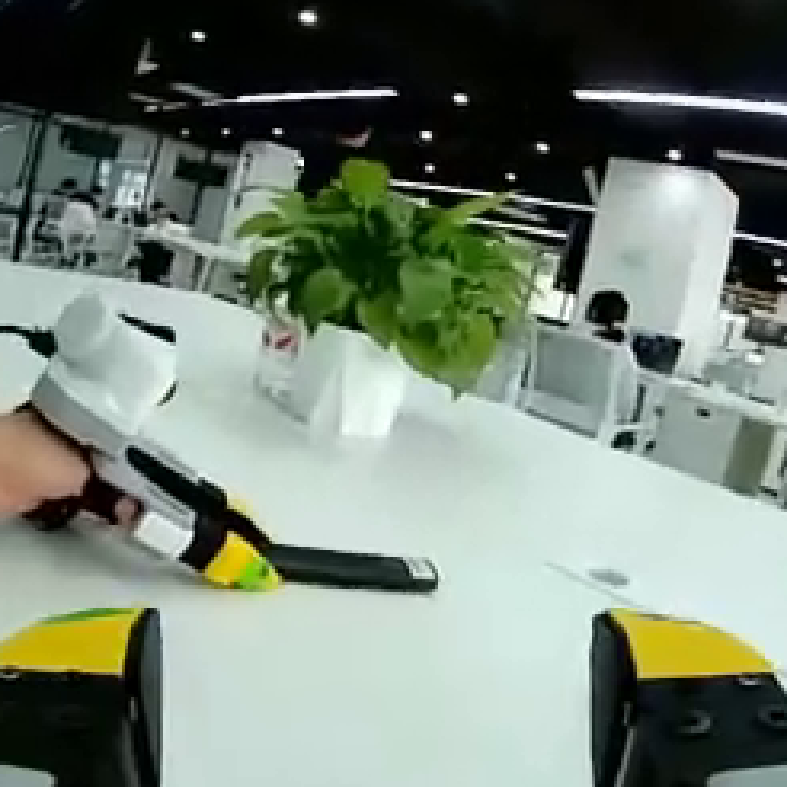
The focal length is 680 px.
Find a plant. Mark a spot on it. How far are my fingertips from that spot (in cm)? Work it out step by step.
Where the fingertips would meet: pixel (414, 594), depth ≈ 12.8 cm
Plant: pixel (356, 254), depth ≈ 76.2 cm
Ahead = object depth - fingertip depth = 76.2 - 12.8 = 63.4 cm
Right of the fingertips ≈ -1.4 cm
Down from the fingertips ≈ -12.9 cm
Total distance = sqrt(ahead^2 + right^2 + down^2) = sqrt(63.4^2 + (-1.4)^2 + (-12.9)^2) = 64.7 cm
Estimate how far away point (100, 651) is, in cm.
8.7
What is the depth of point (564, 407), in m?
2.815
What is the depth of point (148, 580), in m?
0.359
